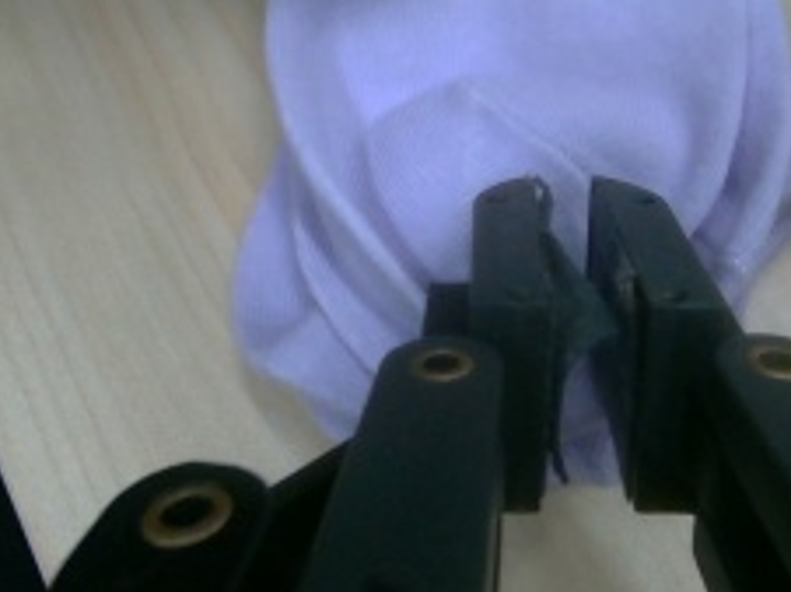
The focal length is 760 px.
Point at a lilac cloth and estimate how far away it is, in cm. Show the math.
Pixel: (547, 40)
Endpoints: (257, 208), (785, 30)
Size in pixels = sqrt((785 - 257)^2 + (208 - 30)^2) = 557 px
Real size ≈ 9.1 cm
Distance = focal length * real size / size in pixels = 760 * 9.1 / 557 = 12.4 cm
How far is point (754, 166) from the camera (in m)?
0.108
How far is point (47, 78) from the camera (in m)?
0.145
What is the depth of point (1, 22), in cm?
15.0
